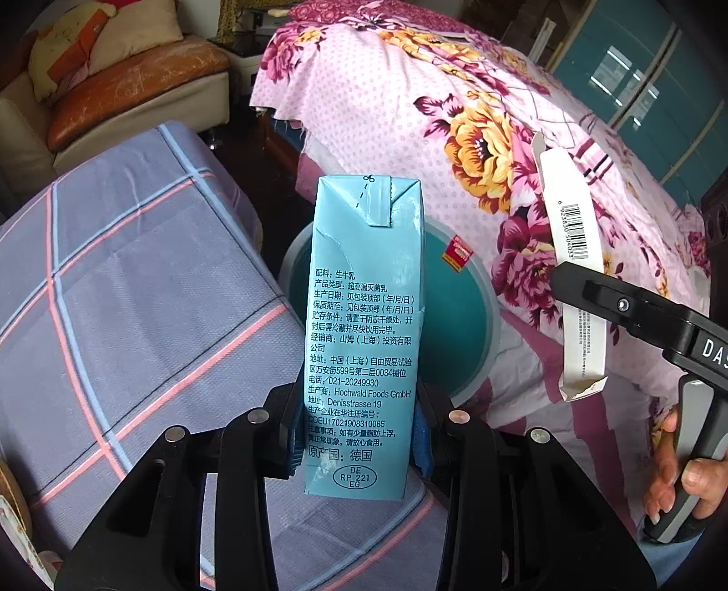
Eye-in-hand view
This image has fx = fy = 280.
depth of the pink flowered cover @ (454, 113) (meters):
0.252
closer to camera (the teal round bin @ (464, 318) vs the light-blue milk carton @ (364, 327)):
light-blue milk carton
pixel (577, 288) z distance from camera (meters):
0.096
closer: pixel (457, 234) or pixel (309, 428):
pixel (309, 428)
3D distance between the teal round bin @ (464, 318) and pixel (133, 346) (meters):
0.346
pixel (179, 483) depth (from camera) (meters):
0.047
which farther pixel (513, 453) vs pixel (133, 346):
pixel (133, 346)
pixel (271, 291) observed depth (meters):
0.181
